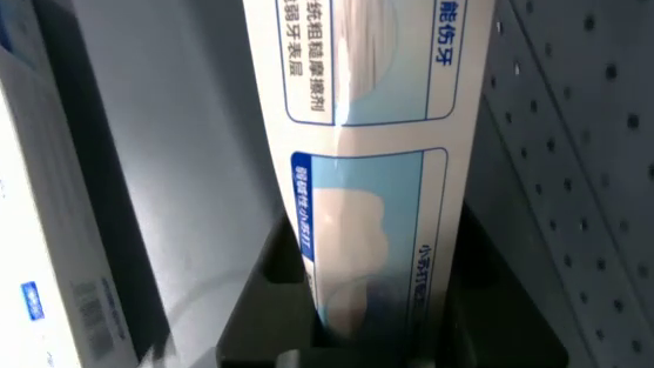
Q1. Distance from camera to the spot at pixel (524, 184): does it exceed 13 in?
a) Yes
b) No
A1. b

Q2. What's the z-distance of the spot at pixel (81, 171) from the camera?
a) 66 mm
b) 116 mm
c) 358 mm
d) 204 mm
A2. d

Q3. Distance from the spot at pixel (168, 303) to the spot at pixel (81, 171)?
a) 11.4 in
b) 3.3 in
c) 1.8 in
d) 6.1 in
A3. b

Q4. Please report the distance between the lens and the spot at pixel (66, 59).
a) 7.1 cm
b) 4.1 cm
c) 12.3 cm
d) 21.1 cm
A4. d

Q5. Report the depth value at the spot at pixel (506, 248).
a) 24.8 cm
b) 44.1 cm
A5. a

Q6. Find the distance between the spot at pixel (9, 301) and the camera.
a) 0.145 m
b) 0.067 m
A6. a

